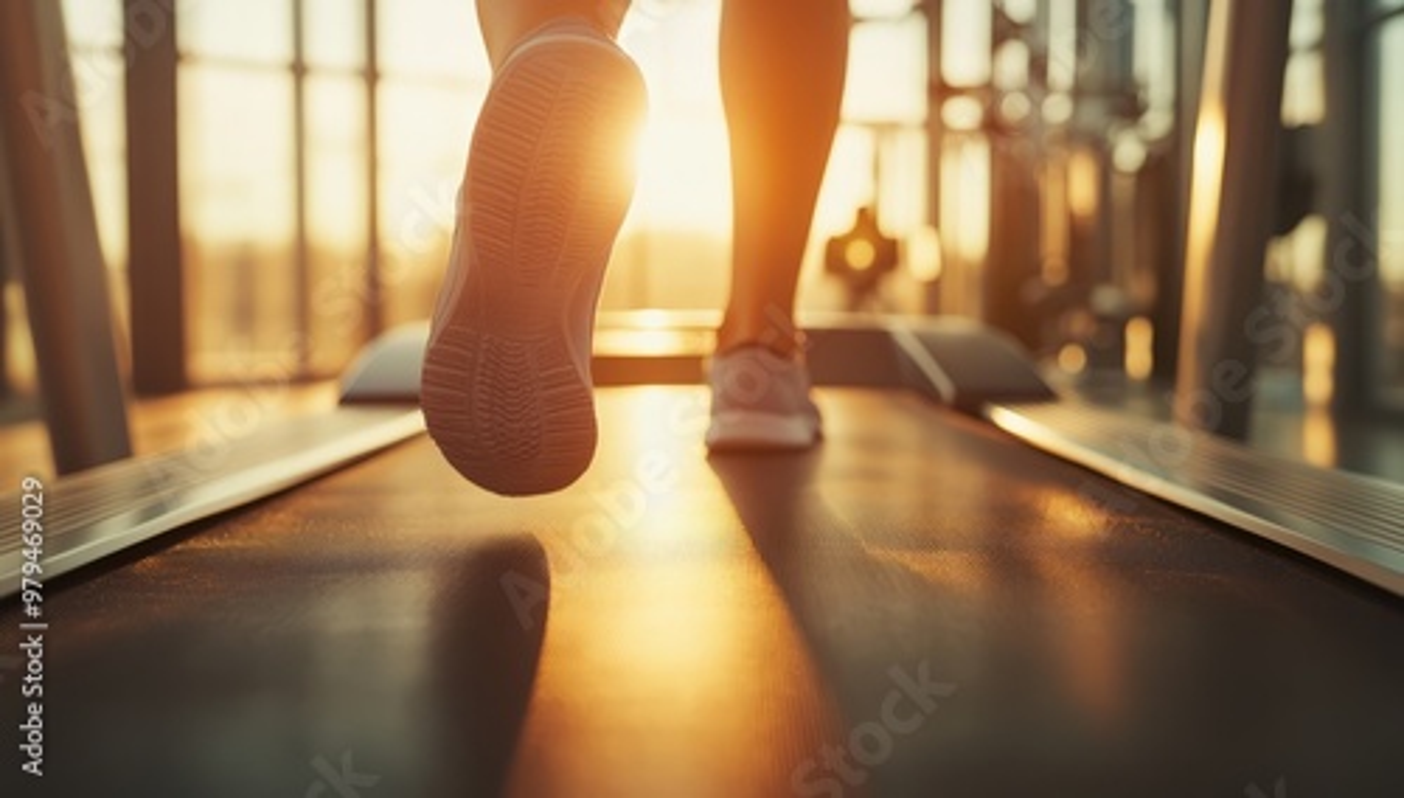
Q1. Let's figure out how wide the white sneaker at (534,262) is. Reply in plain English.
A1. Somewhere near 8.3 cm.

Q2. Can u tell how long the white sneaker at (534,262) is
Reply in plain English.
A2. Around 26.5 cm, longest side.

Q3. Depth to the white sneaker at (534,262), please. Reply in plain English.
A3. Roughly 114.1 cm from the viewpoint.

